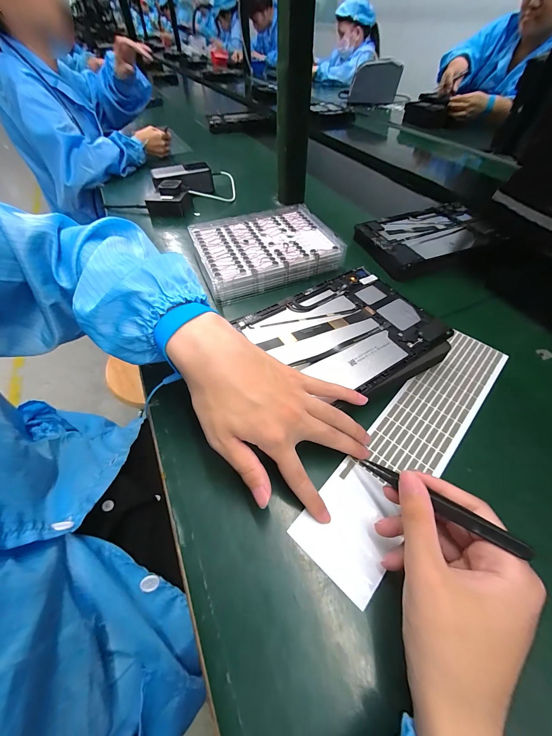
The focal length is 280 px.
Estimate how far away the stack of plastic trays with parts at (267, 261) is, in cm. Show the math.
Opposite edges: (208, 287), (345, 244)
Physical size across the line of sight ≈ 23.6 cm
Size in the image = √((345 - 208)² + (287 - 244)²) = 144 px
Distance from the camera = focal length · physical size / size in the image = 280 · 23.6 / 144 = 45.9 cm
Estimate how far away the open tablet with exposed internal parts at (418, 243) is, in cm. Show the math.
Opposite edges: (371, 257), (494, 230)
Physical size across the line of sight ≈ 22.9 cm
Size in the image = √((494 - 371)² + (257 - 230)²) = 126 px
Distance from the camera = focal length · physical size / size in the image = 280 · 22.9 / 126 = 50.9 cm
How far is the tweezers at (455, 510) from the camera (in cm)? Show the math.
Opposite edges: (358, 460), (533, 556)
Physical size across the line of sight ≈ 14.1 cm
Size in the image = √((533 - 358)² + (556 - 460)²) = 200 px
Distance from the camera = focal length · physical size / size in the image = 280 · 14.1 / 200 = 19.7 cm
